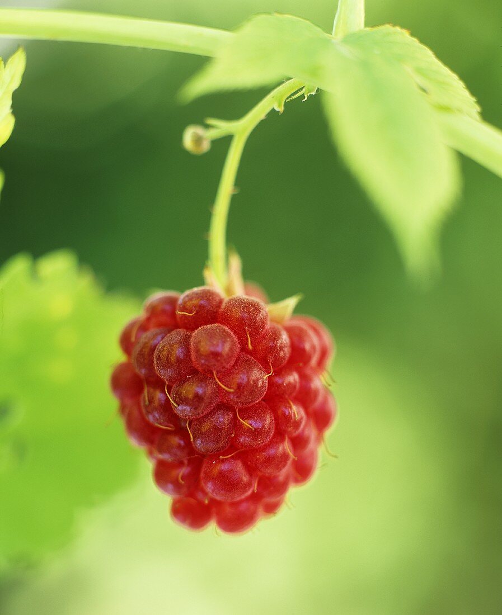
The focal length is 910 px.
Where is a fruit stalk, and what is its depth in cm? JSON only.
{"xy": [231, 173], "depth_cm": 8.5}
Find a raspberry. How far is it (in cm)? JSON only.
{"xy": [224, 403], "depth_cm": 8.2}
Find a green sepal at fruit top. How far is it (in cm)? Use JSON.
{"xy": [239, 289], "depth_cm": 9.0}
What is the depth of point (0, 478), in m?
0.109
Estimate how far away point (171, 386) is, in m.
0.083
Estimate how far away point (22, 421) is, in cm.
11.1
